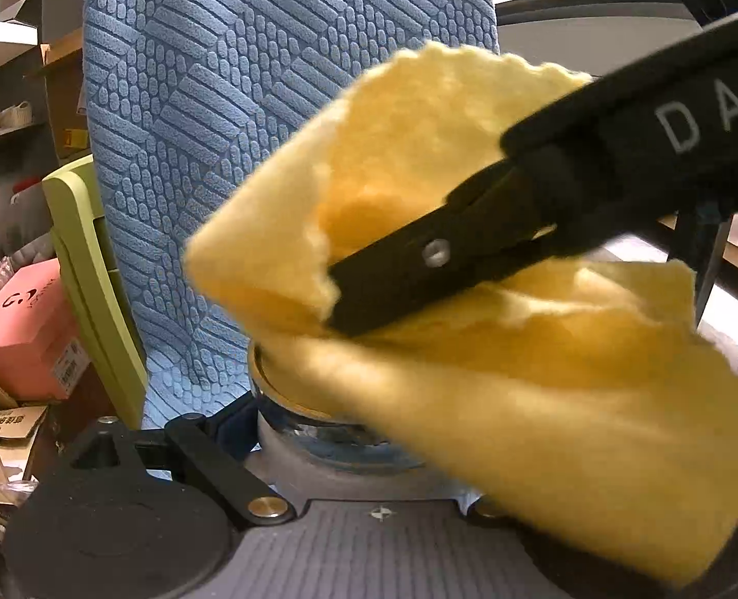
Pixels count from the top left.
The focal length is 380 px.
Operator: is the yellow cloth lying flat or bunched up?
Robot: bunched and folded over
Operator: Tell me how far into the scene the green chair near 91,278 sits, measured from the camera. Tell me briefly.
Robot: 13.9 in.
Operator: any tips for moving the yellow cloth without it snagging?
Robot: Keep a firm pinch on it and lift it clear of the gripper's joints so the loose folds don't catch.
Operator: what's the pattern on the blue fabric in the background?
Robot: It has a raised geometric texture with blocks of parallel stripes and small pebble-like cells.
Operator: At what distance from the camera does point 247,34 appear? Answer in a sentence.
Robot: It's 8.7 in away.
